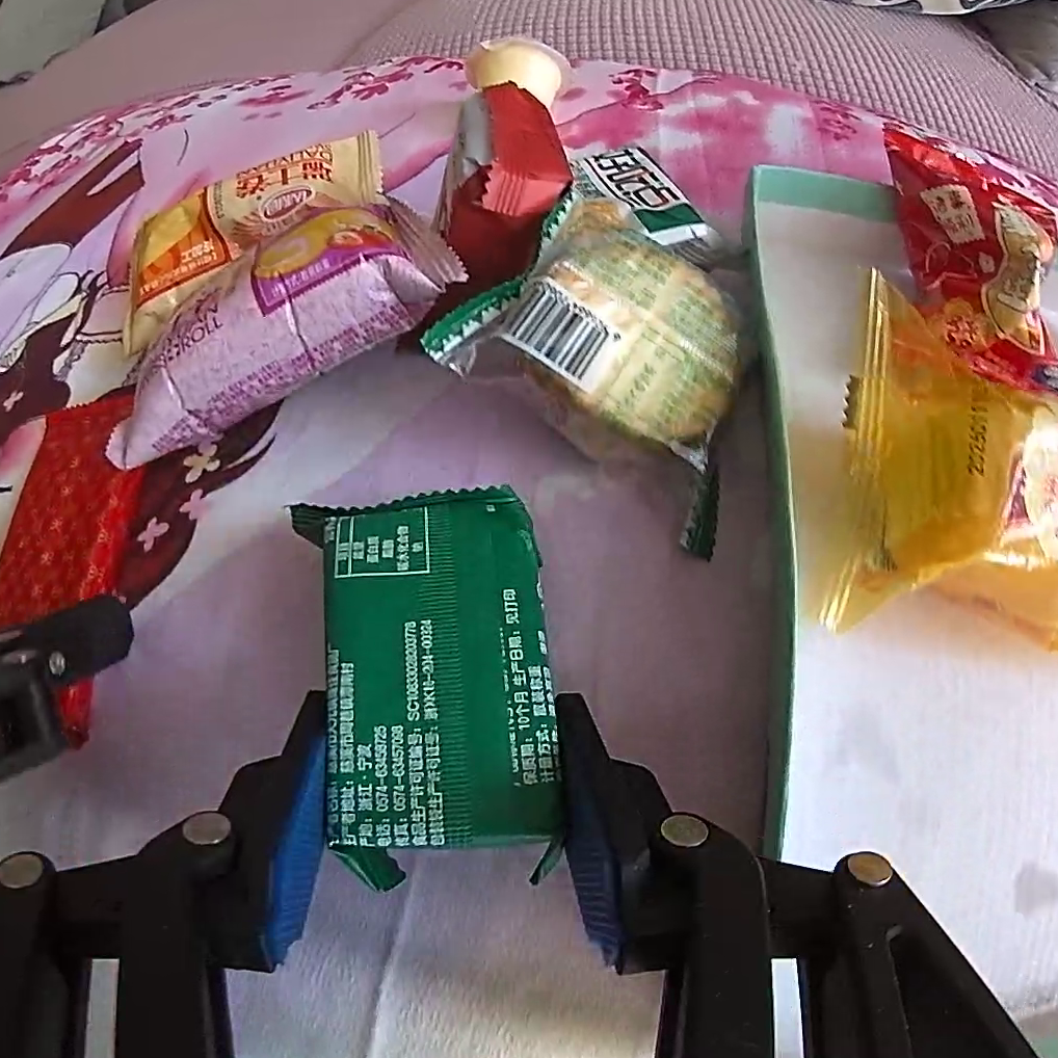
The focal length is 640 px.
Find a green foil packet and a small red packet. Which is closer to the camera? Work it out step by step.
Green foil packet: pixel (439, 678), depth: about 11.1 cm
Small red packet: pixel (63, 551), depth: about 15.7 cm
Compare the depths: 11.1 < 15.7
Closer: green foil packet
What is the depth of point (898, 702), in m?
0.109
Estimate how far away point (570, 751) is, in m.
0.100
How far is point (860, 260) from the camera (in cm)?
15.7
